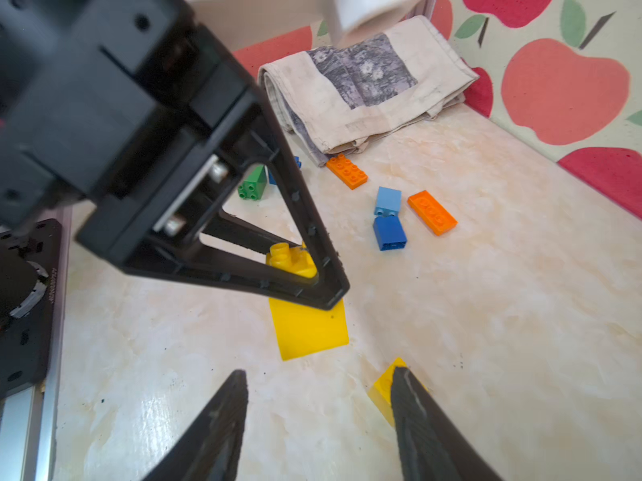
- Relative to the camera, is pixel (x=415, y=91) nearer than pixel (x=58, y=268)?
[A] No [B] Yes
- [A] No
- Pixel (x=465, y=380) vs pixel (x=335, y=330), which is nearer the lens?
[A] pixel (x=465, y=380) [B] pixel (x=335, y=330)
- [B] pixel (x=335, y=330)
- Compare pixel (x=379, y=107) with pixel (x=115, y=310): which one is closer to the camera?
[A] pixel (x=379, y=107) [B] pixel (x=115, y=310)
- [B] pixel (x=115, y=310)
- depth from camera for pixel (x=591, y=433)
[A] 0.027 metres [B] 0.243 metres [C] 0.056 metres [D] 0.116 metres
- [B] 0.243 metres
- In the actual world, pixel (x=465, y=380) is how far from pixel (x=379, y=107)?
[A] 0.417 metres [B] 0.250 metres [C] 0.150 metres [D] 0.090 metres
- [A] 0.417 metres
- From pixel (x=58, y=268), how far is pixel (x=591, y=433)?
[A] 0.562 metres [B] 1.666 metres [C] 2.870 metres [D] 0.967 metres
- [A] 0.562 metres
